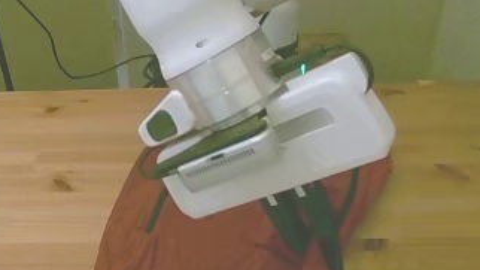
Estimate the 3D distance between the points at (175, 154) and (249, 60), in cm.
11.1
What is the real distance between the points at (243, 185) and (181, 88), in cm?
10.2
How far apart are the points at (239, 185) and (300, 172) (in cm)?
5.7
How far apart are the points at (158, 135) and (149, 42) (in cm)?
8.0
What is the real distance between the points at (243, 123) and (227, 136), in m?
0.018
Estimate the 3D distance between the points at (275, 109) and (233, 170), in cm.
7.0
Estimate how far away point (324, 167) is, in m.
0.452
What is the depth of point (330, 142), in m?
0.442
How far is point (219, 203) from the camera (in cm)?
51.2
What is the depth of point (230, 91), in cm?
43.7
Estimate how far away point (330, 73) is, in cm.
42.7
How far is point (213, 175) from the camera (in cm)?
50.3
